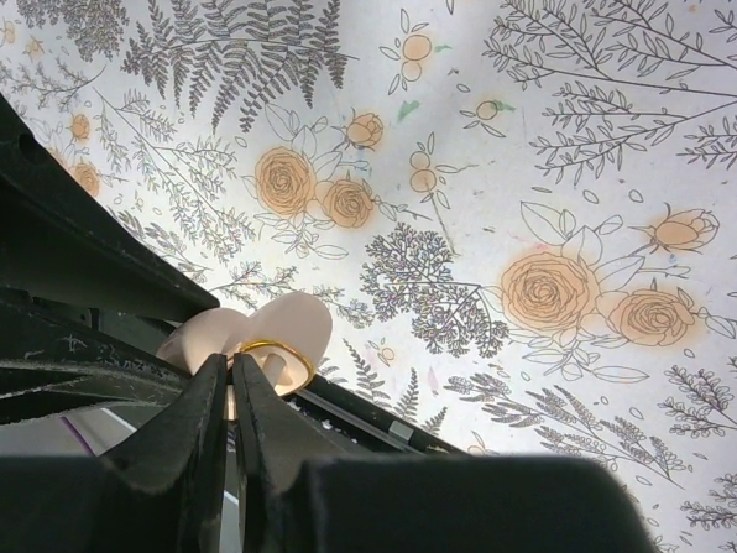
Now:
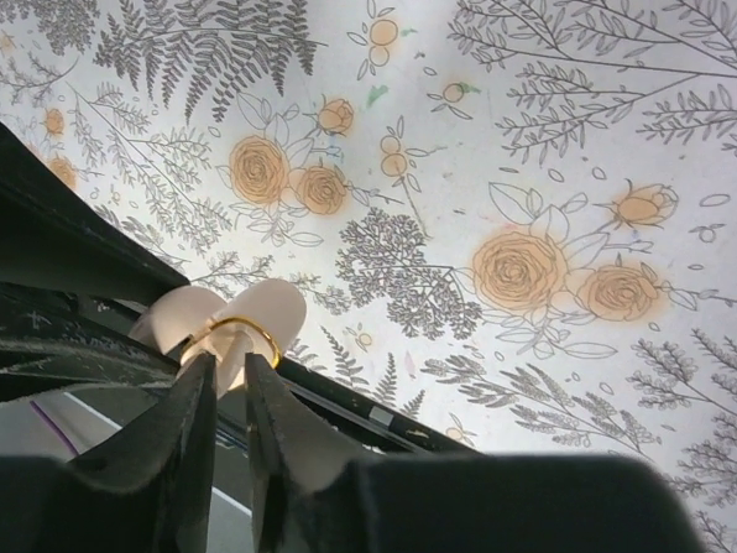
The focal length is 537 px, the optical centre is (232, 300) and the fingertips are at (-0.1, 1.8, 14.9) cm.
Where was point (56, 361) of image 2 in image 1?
[88, 381]
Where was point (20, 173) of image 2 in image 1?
[58, 196]
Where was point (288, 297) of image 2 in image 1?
[315, 313]
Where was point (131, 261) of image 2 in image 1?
[164, 283]
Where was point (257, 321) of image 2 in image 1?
[290, 344]
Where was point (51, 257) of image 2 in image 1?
[84, 275]
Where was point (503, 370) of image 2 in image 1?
[528, 390]
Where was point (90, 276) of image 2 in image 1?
[120, 293]
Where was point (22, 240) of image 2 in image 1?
[57, 258]
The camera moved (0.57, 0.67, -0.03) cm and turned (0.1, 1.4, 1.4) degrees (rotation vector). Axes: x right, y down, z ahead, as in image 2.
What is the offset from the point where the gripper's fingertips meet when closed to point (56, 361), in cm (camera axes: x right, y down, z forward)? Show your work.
Match in image 1: (88, 381)
Lens distortion: small
With the camera's turn undone = (88, 381) rotated by (-0.1, -1.4, -1.4) degrees = (76, 386)
Disparity in y = 386 - 361 = 25 px
Pixels from centre = 386 - 300 = 86 px
Depth = (focal length · move down - pixels from centre · move ahead) / disparity = (537 · 0.67 - 86 · (-0.03)) / 25 = (359.79 - (-2.58)) / 25 = 362.37 / 25 = 14.5 cm
Right of the camera = (x - centre x) · depth / focal length = (56 - 232) · 14.5 / 537 = -4.8 cm
Down from the camera = (y - centre y) · depth / focal length = (361 - 300) · 14.5 / 537 = 1.6 cm
Offset = (right, down, depth) - fingertips = (-4.8, 1.6, 14.5) - (-0.1, 1.8, 14.9) = (-4.7, -0.2, -0.4) cm
Between the fingers? maybe
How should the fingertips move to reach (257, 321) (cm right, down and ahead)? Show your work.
Match in image 1: (290, 344)
Lens distortion: small
With the camera's turn undone = (290, 344) rotated by (-0.1, -1.4, -1.4) degrees = (278, 344)
Disparity in y = 344 - 321 = 23 px
Pixels from centre = 344 - 300 = 44 px
Depth = (focal length · move down - pixels from centre · move ahead) / disparity = (537 · 0.67 - 44 · (-0.03)) / 23 = (359.79 - (-1.32)) / 23 = 361.11 / 23 = 15.7 cm
Right of the camera = (x - centre x) · depth / focal length = (257 - 232) · 15.7 / 537 = 0.7 cm
Down from the camera = (y - centre y) · depth / focal length = (321 - 300) · 15.7 / 537 = 0.6 cm
Offset = (right, down, depth) - fingertips = (0.7, 0.6, 15.7) - (-0.1, 1.8, 14.9) = (0.8, -1.2, 0.8) cm
Between the fingers? maybe
